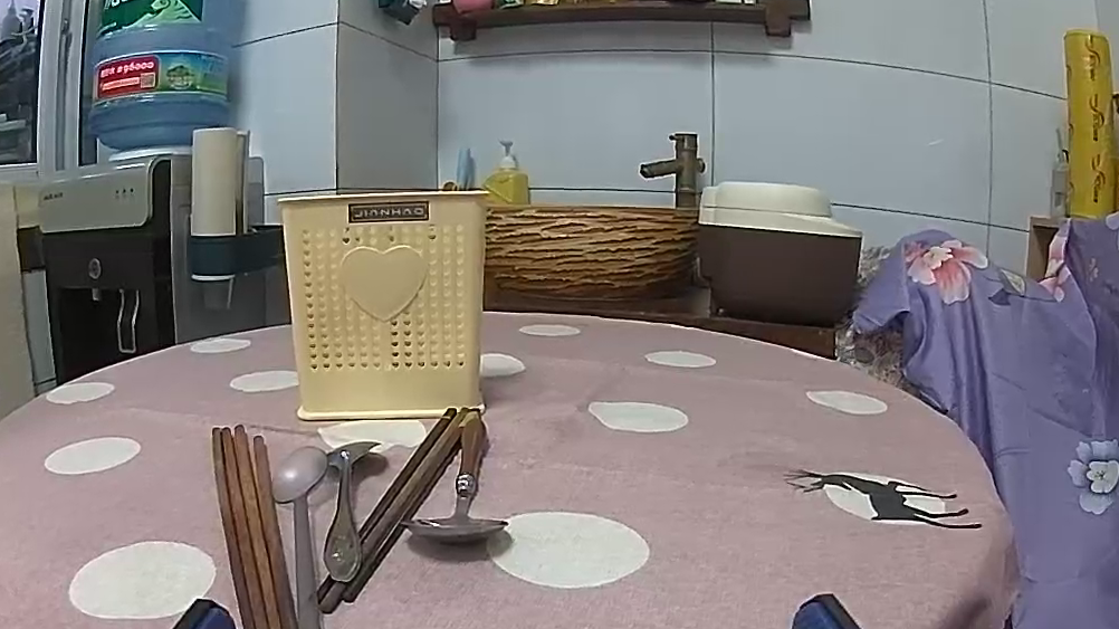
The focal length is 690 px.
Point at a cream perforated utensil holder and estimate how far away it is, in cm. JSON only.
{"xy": [383, 273], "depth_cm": 44.2}
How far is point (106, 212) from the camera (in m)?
0.904
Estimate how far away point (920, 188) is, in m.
1.132
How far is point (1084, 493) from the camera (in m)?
0.678
